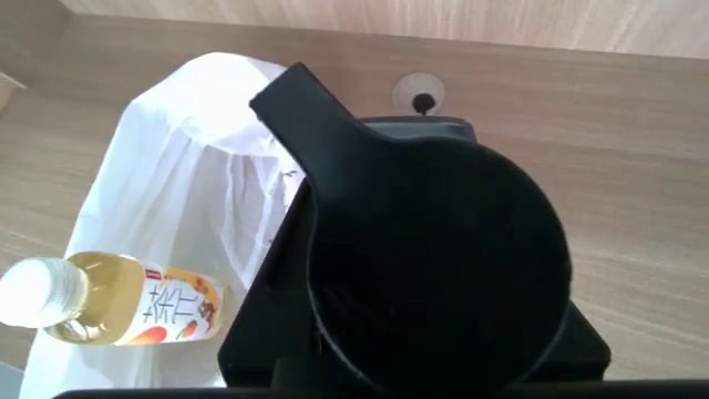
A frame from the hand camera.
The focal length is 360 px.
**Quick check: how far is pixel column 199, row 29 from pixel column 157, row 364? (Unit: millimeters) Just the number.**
422

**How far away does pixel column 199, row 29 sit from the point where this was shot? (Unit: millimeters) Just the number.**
500

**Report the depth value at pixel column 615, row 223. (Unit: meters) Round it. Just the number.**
0.34

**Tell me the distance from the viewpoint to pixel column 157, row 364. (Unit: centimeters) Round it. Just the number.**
34

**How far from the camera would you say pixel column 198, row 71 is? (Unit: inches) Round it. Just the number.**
13

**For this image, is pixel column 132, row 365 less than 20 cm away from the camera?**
No.

